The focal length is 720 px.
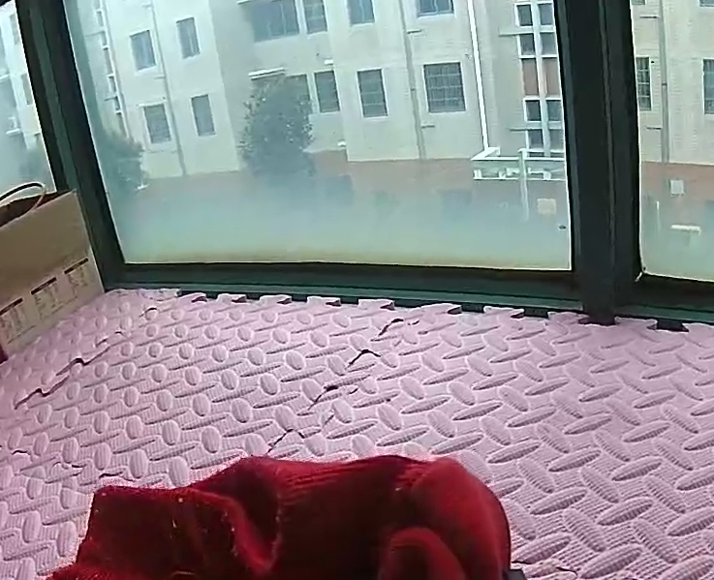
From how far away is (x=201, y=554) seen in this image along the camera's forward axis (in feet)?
0.467

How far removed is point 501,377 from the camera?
48.6 cm

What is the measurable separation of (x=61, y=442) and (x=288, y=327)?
0.704 ft

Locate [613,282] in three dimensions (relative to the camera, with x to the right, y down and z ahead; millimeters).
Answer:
(203, -10, 551)

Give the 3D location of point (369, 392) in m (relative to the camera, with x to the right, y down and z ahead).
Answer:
(0.009, 0.071, 0.499)

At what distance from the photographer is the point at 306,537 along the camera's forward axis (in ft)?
0.435

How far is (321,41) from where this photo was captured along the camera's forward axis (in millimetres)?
641

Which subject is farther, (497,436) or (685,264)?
(685,264)

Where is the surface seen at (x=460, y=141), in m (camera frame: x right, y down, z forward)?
(0.088, -0.131, 0.618)

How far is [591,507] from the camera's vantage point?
1.133 feet

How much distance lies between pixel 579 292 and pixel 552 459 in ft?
0.756

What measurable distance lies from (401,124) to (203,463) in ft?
1.144

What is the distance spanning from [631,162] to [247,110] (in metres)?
0.377

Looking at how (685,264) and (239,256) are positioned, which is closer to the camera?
(685,264)

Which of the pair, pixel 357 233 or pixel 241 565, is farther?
pixel 357 233

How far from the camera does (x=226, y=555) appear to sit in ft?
0.455

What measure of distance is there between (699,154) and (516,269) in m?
0.195

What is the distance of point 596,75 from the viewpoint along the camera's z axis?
498 millimetres

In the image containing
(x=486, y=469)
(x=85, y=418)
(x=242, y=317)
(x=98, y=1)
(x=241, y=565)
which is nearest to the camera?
(x=241, y=565)

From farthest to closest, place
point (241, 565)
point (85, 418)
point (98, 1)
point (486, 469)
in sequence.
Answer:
point (98, 1)
point (85, 418)
point (486, 469)
point (241, 565)

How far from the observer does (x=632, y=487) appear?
1.155 ft

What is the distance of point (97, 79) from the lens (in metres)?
0.787
